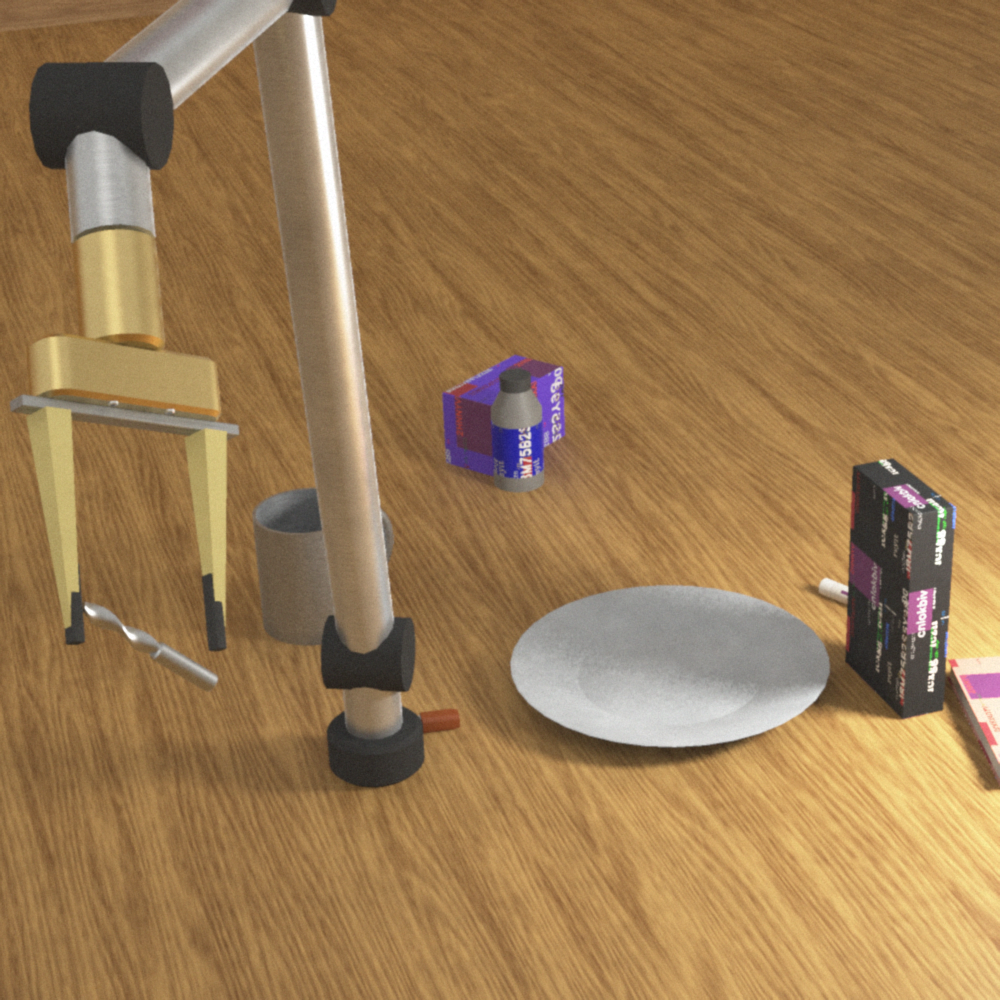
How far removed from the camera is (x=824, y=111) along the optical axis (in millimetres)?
3151

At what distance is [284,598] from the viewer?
1710 mm

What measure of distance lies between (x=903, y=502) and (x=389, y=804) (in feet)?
1.446

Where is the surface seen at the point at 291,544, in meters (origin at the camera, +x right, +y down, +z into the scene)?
(-0.171, 0.036, 1.684)

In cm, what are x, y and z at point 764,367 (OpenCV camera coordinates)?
(28.8, -14.4, 223.5)

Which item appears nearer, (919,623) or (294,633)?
(919,623)

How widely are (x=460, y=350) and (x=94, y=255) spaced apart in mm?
1292

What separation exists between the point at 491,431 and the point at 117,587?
15.54 inches

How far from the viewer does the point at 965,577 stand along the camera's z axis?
1.786m

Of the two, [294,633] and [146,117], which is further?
[294,633]

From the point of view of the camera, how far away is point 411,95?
10.946 feet

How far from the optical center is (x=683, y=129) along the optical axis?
3092 mm

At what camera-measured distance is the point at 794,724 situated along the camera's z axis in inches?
62.35

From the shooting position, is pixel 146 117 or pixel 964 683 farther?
pixel 964 683

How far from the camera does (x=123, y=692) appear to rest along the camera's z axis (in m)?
1.667

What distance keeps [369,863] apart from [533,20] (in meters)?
2.612

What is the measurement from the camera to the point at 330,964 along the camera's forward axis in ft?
4.409

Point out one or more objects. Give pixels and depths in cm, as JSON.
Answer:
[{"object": "box", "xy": [899, 586], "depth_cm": 154.8}, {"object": "plug", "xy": [440, 720], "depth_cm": 158.8}]
